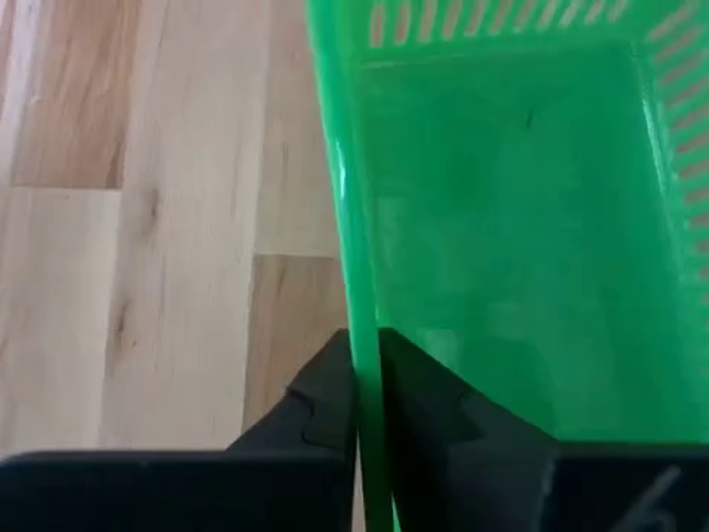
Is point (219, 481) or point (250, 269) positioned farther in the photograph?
point (250, 269)

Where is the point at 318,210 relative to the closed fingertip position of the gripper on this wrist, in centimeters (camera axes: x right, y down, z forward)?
(-1.5, -3.7, 3.5)

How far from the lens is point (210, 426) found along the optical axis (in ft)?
0.452

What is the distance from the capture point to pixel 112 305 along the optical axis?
5.59 inches

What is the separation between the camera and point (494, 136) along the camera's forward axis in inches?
5.90

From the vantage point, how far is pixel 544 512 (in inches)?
1.57

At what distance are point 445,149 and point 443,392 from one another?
94 millimetres

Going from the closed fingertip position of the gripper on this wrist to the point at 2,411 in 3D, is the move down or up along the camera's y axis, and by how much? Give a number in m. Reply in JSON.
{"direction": "down", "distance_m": 0.025}

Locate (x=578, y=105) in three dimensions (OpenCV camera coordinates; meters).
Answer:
(0.069, -0.050, 0.152)

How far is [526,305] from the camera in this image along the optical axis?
0.475 feet

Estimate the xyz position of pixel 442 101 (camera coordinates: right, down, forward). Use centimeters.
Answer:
(2.7, -5.1, 15.0)

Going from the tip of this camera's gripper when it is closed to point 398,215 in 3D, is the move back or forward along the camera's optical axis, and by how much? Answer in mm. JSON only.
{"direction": "forward", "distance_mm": 36}

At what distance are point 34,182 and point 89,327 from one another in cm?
5.0

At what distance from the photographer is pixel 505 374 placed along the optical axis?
0.142 meters

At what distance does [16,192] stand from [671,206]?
0.204 m

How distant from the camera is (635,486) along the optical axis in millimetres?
36

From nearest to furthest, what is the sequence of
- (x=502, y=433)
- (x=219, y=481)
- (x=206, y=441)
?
(x=219, y=481), (x=502, y=433), (x=206, y=441)

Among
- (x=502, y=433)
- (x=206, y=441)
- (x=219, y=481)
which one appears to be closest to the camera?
(x=219, y=481)

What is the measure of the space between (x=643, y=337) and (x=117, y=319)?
0.158m

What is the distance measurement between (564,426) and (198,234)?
12.2 cm

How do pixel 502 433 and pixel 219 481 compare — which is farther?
pixel 502 433

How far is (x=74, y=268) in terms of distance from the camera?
143 millimetres

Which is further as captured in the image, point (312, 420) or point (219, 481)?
point (312, 420)

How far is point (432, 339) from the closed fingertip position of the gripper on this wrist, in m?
0.037

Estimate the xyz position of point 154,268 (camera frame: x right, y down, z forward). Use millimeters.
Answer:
(-61, 1, 143)

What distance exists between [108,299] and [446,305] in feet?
0.337

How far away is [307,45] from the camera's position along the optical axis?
15.0 centimetres
